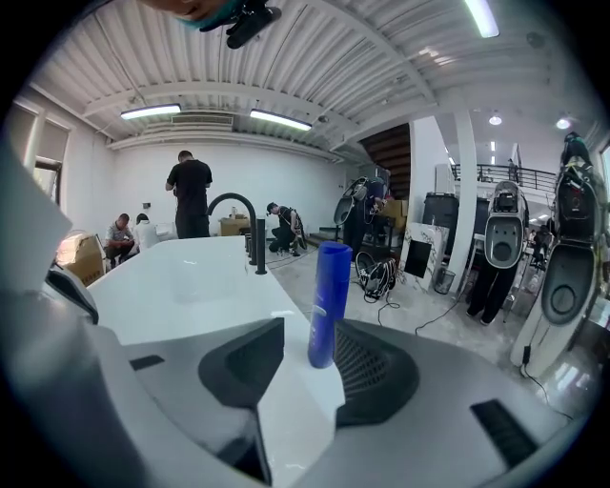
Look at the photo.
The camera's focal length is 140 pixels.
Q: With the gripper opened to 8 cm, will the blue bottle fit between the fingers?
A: Yes.
